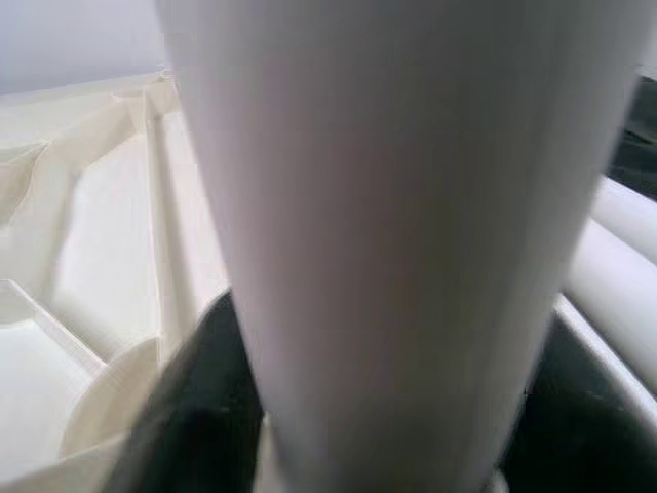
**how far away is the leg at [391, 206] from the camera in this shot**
About 5.1 cm.

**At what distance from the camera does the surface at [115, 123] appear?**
About 34.4 cm.

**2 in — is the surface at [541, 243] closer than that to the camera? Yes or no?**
No.

